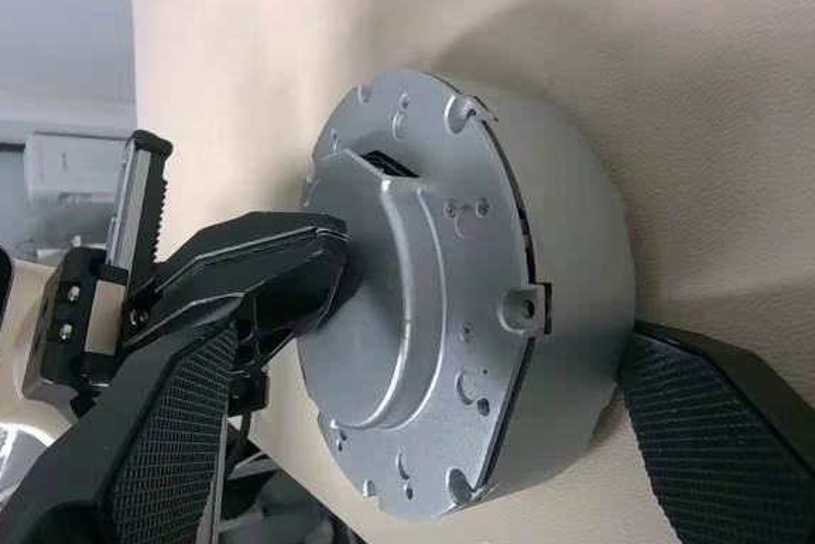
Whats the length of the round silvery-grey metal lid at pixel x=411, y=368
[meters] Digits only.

0.082

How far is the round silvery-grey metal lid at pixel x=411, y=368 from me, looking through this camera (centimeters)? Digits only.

9.7

